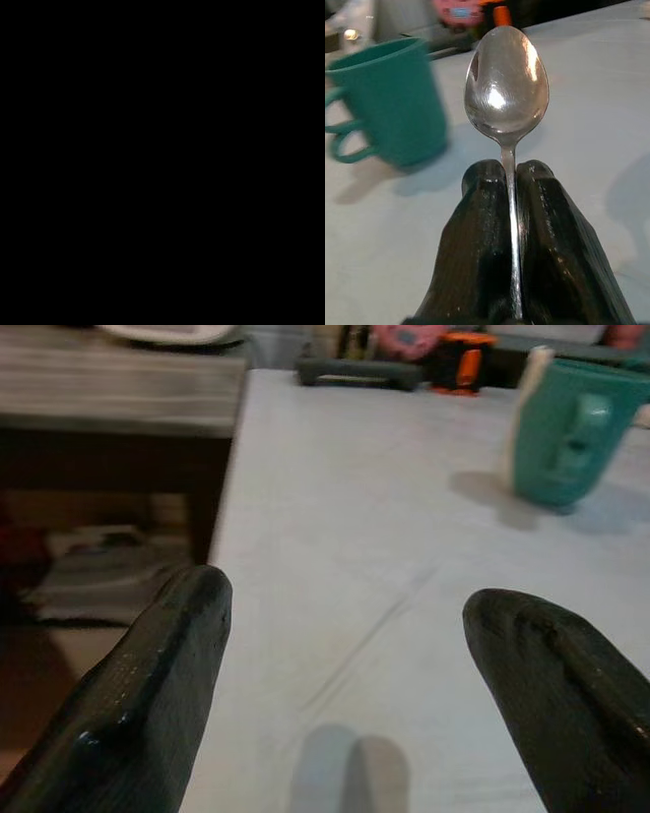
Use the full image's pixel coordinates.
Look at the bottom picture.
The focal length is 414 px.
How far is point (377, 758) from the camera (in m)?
0.141
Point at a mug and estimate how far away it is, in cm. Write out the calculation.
Location: (569, 432)
Edges: (515, 419), (617, 445)
Apparent size = sqrt((617 - 515)^2 + (445 - 419)^2) = 105 px
True size: about 7.1 cm
Depth = focal length * true size / apparent size = 414 * 7.1 / 105 = 28.0 cm
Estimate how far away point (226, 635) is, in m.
0.102
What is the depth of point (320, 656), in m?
0.176
